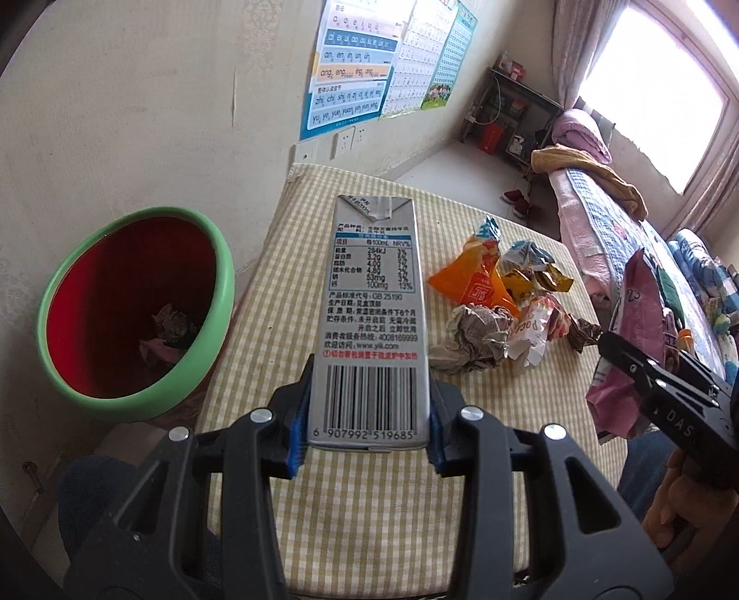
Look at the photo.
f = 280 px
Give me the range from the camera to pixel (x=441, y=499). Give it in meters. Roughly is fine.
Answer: 0.19
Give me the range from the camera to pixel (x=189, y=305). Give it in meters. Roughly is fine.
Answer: 0.38
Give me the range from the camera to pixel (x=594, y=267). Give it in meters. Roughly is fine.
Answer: 0.48
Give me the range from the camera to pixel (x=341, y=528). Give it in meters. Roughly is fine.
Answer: 0.16
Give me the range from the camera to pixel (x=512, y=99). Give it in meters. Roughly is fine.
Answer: 1.83
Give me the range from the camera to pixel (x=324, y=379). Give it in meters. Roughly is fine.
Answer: 0.09
